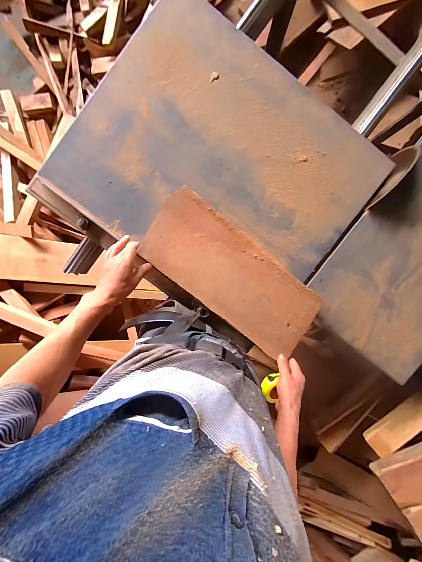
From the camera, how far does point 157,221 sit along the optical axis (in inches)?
21.48

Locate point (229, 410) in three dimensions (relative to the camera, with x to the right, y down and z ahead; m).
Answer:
(0.023, 0.157, 0.275)

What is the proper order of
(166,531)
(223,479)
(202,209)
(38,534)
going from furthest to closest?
1. (202,209)
2. (223,479)
3. (166,531)
4. (38,534)

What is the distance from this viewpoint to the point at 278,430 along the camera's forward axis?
0.479 meters

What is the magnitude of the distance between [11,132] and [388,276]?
174.2 cm

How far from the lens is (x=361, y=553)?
1.167 meters

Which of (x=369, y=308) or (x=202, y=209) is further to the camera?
(x=369, y=308)

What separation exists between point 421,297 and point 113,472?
0.795 m

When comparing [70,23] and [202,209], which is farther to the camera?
[70,23]

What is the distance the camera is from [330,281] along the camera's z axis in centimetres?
61.4

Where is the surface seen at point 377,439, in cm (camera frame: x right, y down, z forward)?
(53.7, 51.3, 73.1)

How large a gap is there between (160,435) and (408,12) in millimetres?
1887

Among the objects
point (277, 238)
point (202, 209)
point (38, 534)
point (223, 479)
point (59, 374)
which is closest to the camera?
point (38, 534)

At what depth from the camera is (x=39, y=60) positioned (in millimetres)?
1163

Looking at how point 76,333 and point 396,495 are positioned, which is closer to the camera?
point 76,333

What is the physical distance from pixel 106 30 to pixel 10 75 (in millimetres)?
575

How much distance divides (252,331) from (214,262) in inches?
7.87

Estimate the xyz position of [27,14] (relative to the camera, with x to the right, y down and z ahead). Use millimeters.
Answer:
(-950, -1378, 1170)

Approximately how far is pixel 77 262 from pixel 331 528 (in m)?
1.711

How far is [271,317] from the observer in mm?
577

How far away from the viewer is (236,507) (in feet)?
0.644

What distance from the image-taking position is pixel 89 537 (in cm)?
13.2

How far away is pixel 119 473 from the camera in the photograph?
6.54 inches
